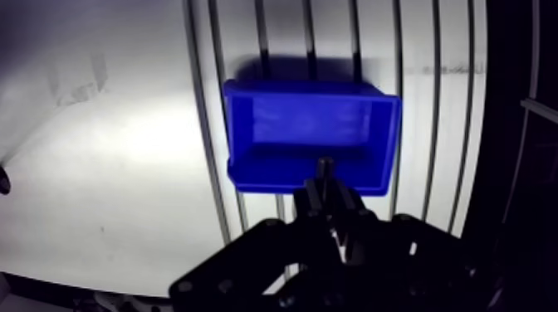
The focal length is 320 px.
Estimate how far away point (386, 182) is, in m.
0.304
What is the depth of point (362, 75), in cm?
33.3
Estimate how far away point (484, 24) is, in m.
0.293
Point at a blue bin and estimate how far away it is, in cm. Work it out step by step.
Pixel: (299, 121)
Opposite edges: (228, 135), (396, 139)
Span in the image = √((396 - 228)² + (139 - 135)²) = 168 px
Actual span ≈ 17.1 cm
Distance = focal length × actual span / span in the image = 320 × 17.1 / 168 = 32.6 cm
